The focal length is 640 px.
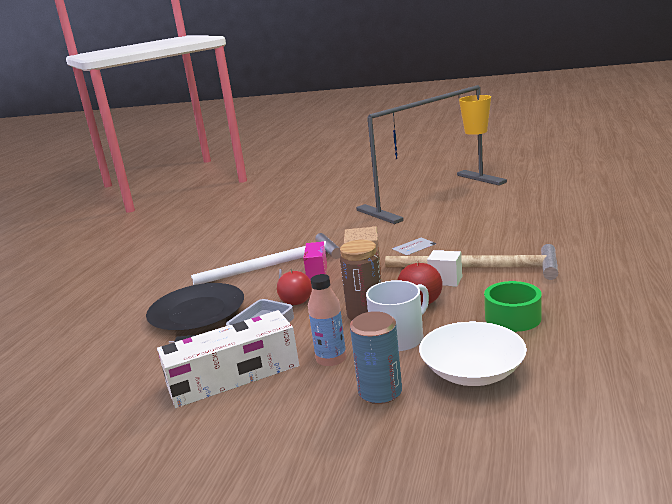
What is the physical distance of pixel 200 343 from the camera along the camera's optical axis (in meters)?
1.016

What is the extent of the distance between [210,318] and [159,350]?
23.8 cm

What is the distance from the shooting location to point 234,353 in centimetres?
100.3

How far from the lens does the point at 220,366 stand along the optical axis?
1000 millimetres

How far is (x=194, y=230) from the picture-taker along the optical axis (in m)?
1.739

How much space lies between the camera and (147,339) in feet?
3.952

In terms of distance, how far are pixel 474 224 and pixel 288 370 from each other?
0.684 meters

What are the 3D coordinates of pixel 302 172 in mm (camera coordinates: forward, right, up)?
(2140, -111, 264)

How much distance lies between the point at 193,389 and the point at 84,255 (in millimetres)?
827

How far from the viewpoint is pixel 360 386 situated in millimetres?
947

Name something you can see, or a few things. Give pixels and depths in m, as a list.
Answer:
- box (315, 259): 1.336 m
- cup (475, 113): 1.697 m
- jar (358, 274): 1.123 m
- hammer (264, 262): 1.435 m

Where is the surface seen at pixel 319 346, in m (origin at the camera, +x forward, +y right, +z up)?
(1.043, -0.027, -0.153)

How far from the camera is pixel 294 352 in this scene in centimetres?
104.9

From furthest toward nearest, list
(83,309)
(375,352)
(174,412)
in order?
(83,309) > (174,412) > (375,352)

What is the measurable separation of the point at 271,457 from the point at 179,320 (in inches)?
18.46

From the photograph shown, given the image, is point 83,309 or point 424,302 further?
point 83,309

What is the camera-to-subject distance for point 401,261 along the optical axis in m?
1.350

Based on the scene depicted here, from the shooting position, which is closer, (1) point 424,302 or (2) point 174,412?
(2) point 174,412
